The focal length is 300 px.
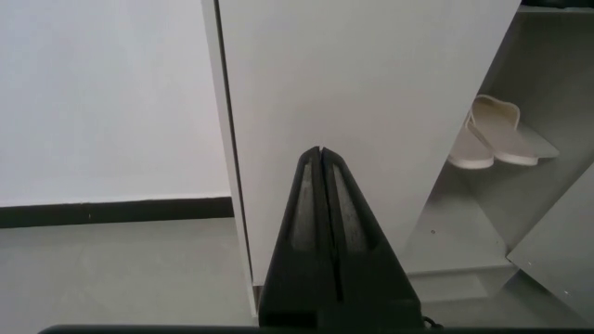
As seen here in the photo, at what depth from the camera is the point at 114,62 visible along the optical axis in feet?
1.658

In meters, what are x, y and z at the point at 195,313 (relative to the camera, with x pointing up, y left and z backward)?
(-0.286, 0.201, -0.606)

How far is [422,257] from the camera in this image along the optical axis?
1.815ft

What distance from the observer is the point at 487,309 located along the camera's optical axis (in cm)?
63.3

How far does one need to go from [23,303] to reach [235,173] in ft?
2.075

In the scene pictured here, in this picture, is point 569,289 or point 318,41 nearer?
point 318,41

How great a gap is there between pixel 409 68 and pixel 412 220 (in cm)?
22.8

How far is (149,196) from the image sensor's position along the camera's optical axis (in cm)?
70.4

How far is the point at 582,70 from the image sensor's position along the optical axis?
42.4cm

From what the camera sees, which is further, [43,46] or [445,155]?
[43,46]

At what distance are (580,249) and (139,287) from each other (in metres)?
0.787

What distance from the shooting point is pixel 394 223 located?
1.352 feet

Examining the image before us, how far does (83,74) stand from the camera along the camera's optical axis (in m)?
0.514

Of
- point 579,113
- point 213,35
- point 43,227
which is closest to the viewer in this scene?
point 213,35

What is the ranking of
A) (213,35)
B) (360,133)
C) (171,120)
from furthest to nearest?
(171,120) > (360,133) > (213,35)

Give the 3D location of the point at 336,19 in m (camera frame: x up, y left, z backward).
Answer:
(0.113, -0.031, -0.226)

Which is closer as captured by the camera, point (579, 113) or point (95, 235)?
point (579, 113)

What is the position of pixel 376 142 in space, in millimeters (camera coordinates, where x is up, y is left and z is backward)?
(29, -83, -312)

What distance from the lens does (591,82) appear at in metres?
0.412

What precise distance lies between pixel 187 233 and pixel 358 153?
0.549 metres

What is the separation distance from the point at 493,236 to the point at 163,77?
687 mm

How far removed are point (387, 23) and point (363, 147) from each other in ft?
0.399

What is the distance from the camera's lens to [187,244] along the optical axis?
27.93 inches
